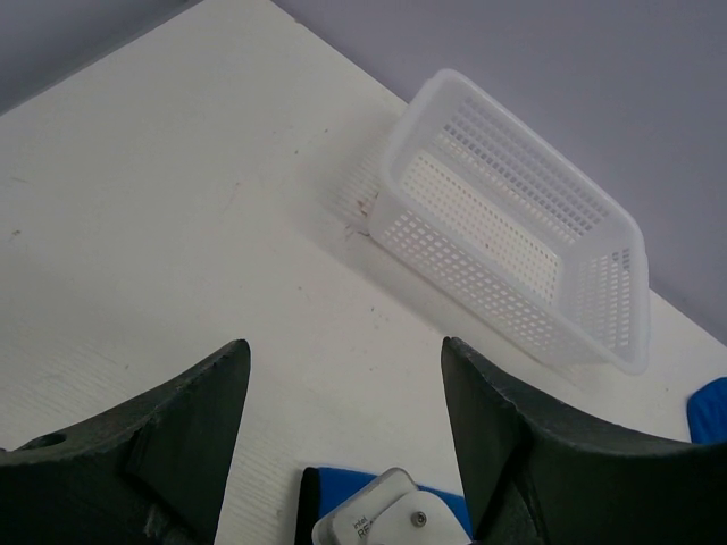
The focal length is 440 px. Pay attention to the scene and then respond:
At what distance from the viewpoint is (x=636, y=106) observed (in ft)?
1.809

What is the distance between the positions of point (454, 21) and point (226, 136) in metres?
0.323

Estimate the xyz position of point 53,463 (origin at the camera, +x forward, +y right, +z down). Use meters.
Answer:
(0.058, -0.042, 0.025)

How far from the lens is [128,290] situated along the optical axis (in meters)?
0.345

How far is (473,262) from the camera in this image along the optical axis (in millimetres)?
414

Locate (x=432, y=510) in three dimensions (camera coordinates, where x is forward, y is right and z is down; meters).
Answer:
(0.169, 0.024, 0.090)

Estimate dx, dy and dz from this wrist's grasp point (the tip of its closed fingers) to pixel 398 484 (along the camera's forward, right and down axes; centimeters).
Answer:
(2.4, 1.9, 5.7)

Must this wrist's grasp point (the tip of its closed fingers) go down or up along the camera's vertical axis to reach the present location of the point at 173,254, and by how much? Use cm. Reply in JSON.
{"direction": "up", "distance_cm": 4.3}

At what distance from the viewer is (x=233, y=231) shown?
413 millimetres

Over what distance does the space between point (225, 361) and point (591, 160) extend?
2.099 feet

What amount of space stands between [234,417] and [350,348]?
28.4cm

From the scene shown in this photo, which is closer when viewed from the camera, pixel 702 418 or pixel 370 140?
pixel 370 140

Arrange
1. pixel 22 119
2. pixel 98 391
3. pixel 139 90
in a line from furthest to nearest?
pixel 139 90
pixel 22 119
pixel 98 391

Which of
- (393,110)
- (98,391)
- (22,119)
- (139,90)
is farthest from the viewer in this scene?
(393,110)

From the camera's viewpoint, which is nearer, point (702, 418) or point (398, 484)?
point (398, 484)

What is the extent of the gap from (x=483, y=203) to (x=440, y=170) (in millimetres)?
76

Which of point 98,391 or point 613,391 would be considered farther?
point 613,391

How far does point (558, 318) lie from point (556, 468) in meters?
0.379

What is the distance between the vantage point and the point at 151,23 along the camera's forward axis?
1.681ft

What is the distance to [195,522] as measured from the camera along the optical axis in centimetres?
10.0

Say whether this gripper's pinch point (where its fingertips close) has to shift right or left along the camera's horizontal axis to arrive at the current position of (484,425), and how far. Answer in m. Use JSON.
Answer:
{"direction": "right", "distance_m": 0.034}

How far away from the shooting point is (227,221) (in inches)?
16.31

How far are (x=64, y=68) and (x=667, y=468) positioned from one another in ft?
1.778

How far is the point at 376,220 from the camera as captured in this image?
0.448 metres

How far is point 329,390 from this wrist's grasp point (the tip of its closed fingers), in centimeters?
25.0

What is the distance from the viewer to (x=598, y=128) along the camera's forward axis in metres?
0.587

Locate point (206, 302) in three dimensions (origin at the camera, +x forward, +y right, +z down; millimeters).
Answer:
(370, -138, 22)
